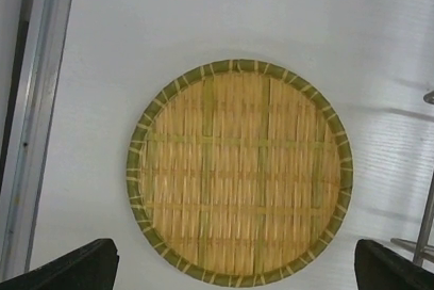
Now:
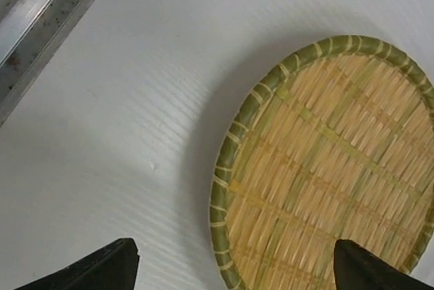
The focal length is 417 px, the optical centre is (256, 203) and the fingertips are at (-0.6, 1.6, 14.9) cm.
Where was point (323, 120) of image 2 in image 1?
[199, 135]
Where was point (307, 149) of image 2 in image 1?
[199, 158]
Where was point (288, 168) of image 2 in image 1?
[191, 176]
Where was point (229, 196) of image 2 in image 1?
[148, 211]
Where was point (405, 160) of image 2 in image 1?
[291, 124]
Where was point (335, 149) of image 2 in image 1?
[223, 147]
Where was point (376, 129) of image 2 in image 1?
[247, 118]
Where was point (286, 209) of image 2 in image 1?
[205, 202]
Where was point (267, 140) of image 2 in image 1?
[161, 167]
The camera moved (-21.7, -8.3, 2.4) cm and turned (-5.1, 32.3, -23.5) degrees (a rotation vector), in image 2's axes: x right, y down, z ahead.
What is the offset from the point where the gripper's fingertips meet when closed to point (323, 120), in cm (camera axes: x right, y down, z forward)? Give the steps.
In image 1: (199, 135)
Lens distortion: small
Without the rotation = (199, 135) rotated by (5.1, -32.3, 23.5) degrees = (-35, -7)
Disparity in x = -35 - 323 = -358 px
Pixels from centre = -35 - 256 = -291 px
Depth = (focal length * move right - pixels from centre * move ahead) / disparity = (417 * (-21.7) - (-291) * 2.4) / (-358) = (-9048.9 - (-698.4)) / (-358) = -8350.5 / (-358) = 23.3 cm
Right of the camera = (x - centre x) * depth / focal length = (323 - 256) * 23.3 / 417 = 3.7 cm
Down from the camera = (y - centre y) * depth / focal length = (120 - 203) * 23.3 / 417 = -4.6 cm
From the fingertips = (right, down, depth) - fingertips = (3.7, -4.6, 23.3) - (-0.6, 1.6, 14.9) = (4.3, -6.2, 8.4) cm
Is that point where the fingertips would close? no
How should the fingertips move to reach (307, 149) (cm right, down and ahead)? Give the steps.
In image 1: (199, 158)
Lens distortion: small
Without the rotation = (199, 158) rotated by (5.1, -32.3, 23.5) degrees = (-47, 20)
Disparity in x = -47 - 307 = -354 px
Pixels from centre = -47 - 256 = -303 px
Depth = (focal length * move right - pixels from centre * move ahead) / disparity = (417 * (-21.7) - (-303) * 2.4) / (-354) = (-9048.9 - (-727.2)) / (-354) = -8321.7 / (-354) = 23.5 cm
Right of the camera = (x - centre x) * depth / focal length = (307 - 256) * 23.5 / 417 = 2.9 cm
Down from the camera = (y - centre y) * depth / focal length = (149 - 203) * 23.5 / 417 = -3.0 cm
From the fingertips = (right, down, depth) - fingertips = (2.9, -3.0, 23.5) - (-0.6, 1.6, 14.9) = (3.5, -4.6, 8.6) cm
Is that point where the fingertips would close? no
